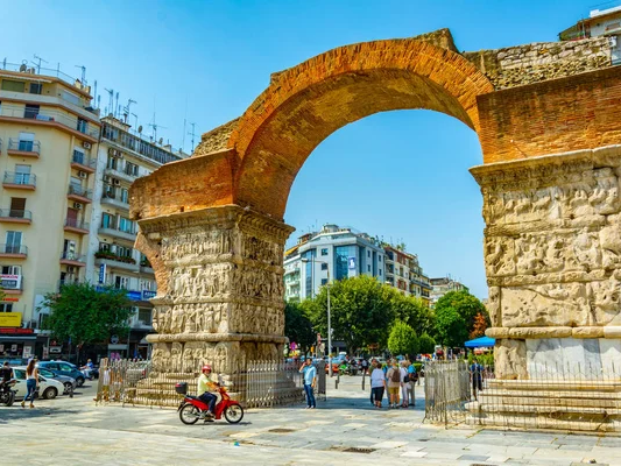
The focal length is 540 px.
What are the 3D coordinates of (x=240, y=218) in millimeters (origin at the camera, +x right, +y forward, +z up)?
(-1649, 12713, 344)

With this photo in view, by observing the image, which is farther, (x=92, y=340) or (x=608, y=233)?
(x=92, y=340)

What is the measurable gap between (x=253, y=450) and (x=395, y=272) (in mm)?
65522

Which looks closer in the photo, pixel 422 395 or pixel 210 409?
pixel 210 409

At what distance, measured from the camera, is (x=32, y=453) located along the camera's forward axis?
6.89m

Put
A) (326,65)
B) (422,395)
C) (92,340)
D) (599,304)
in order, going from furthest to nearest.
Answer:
(92,340) > (422,395) > (326,65) > (599,304)

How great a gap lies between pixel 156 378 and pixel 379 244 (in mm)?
56749

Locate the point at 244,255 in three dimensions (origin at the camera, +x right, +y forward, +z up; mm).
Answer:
(-1588, 12891, -544)

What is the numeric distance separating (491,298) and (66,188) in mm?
31159

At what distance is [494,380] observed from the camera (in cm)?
901

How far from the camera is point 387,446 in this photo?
755 centimetres

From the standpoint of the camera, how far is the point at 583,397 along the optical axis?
8.27 m

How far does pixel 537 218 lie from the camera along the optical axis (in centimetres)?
946

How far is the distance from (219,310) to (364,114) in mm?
6095

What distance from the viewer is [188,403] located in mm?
9981

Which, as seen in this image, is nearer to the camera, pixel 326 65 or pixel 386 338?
pixel 326 65

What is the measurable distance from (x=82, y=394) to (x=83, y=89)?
2512 cm

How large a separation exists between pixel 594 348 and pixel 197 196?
9206 millimetres

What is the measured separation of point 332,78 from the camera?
12040mm

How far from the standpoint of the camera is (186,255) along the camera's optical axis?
13.1m

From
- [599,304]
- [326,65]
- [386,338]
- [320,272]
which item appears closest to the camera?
[599,304]

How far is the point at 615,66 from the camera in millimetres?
9200

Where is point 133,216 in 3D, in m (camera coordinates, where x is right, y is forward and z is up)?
(-4.73, 14.43, 0.45)
